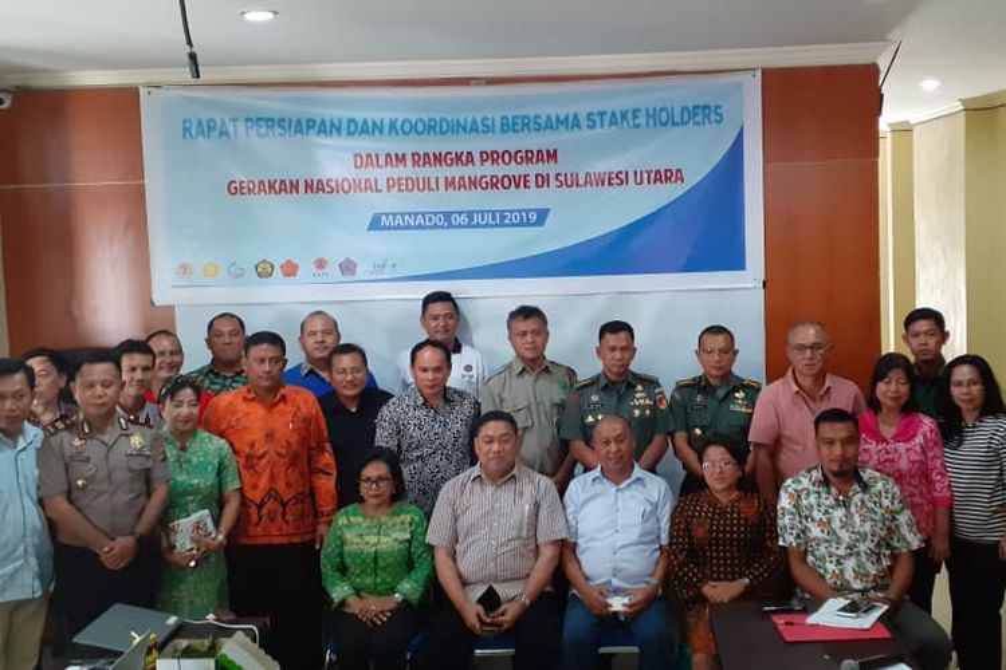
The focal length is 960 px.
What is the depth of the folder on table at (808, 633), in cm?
278.7
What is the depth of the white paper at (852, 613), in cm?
286.1
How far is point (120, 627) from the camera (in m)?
2.895
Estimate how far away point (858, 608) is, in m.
2.926
